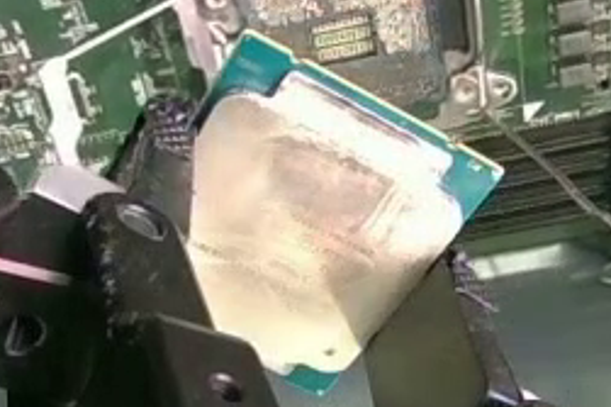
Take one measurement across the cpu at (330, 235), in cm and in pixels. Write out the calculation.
Real size ≈ 4.1 cm
Endpoints: (191, 157), (416, 284)
Apparent size = √((416 - 191)² + (284 - 157)²) = 258 px
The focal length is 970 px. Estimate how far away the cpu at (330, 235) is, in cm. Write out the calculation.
Distance from the camera = focal length · real size / apparent size = 970 · 4.1 / 258 = 15.4 cm
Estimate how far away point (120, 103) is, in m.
0.314
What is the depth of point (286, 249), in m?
0.150
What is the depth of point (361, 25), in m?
0.293
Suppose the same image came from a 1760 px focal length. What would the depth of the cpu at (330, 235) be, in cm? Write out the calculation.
Distance from the camera = focal length · real size / apparent size = 1760 · 4.1 / 258 = 28.0 cm
